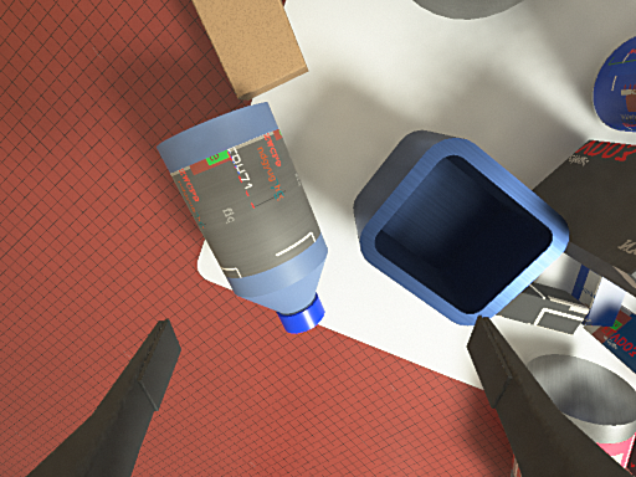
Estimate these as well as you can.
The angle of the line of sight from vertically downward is 21 deg.
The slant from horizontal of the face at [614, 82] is 90 deg.
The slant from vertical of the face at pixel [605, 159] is 0 deg.
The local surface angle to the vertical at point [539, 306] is 90 deg.
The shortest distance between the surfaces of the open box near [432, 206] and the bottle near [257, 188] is 0.021 m.
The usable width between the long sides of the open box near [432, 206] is 0.061 m.
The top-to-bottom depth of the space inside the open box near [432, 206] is 0.058 m.
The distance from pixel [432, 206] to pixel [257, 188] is 0.119 m.
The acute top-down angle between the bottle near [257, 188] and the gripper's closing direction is 69 deg.
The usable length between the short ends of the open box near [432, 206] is 0.073 m.
